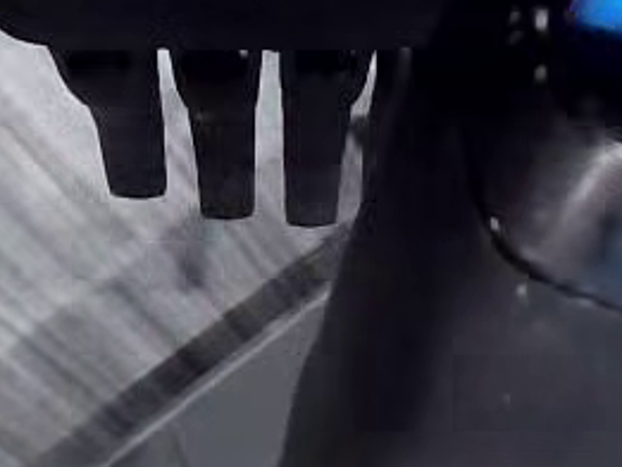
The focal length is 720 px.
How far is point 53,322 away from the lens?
2.521ft

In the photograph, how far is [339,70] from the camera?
106 mm

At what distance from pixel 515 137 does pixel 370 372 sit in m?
0.025

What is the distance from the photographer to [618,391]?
0.052 meters

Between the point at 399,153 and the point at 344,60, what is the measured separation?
1.91 inches

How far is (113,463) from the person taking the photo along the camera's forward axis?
0.642 meters

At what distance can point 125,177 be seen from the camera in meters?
0.155

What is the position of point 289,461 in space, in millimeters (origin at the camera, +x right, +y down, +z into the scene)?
(-2, 25, 77)

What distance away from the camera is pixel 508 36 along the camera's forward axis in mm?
50

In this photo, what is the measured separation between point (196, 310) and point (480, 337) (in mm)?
784

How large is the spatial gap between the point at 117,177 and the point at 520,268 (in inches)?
4.77

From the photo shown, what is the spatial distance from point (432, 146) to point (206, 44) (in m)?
0.036

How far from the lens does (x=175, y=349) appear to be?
83.0 centimetres

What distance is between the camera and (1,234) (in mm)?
712

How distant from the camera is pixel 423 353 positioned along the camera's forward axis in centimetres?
5.6

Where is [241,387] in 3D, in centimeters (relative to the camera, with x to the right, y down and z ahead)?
(-6.0, 13.7, 63.1)

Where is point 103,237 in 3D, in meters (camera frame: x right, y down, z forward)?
(-0.212, 0.006, 0.749)

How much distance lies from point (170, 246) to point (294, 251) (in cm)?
14.2
